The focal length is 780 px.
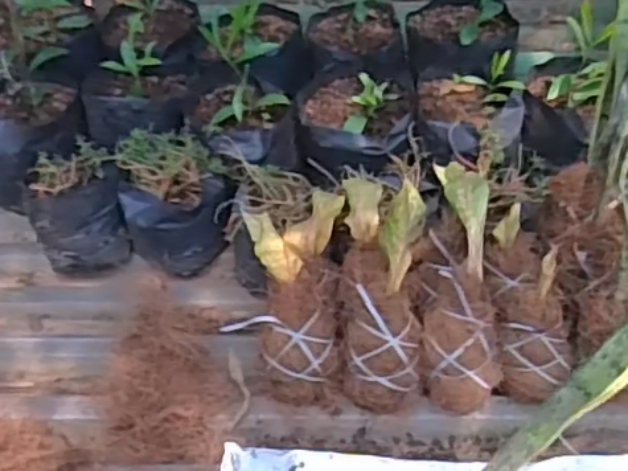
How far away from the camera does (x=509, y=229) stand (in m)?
0.856

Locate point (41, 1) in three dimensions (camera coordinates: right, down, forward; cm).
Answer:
(-36.6, -31.4, 106.1)

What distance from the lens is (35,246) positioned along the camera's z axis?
3.476 ft

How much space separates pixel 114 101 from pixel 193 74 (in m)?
0.136

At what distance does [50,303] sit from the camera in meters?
1.004

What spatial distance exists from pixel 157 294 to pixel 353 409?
267 mm

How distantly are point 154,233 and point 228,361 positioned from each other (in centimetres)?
19.6

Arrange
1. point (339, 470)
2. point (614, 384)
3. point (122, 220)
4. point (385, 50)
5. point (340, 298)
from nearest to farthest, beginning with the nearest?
point (614, 384) → point (339, 470) → point (340, 298) → point (122, 220) → point (385, 50)

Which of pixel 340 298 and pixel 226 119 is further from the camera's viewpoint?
pixel 226 119

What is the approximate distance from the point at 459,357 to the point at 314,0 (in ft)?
2.740

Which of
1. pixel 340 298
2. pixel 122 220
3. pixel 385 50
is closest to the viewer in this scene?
pixel 340 298

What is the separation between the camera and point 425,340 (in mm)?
836

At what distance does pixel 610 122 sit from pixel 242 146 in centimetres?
43.6

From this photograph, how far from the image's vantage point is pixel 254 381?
871 millimetres

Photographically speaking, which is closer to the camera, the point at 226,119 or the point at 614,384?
the point at 614,384

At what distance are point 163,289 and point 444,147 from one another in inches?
15.14

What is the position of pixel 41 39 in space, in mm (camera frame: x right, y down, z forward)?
(-385, -277, 1114)

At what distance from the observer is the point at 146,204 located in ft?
3.151

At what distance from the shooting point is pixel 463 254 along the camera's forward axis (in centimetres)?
83.7

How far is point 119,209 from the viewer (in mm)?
969

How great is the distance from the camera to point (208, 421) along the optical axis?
0.849 meters

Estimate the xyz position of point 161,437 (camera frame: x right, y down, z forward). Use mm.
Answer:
(-152, 201, 784)

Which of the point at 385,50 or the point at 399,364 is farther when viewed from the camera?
the point at 385,50
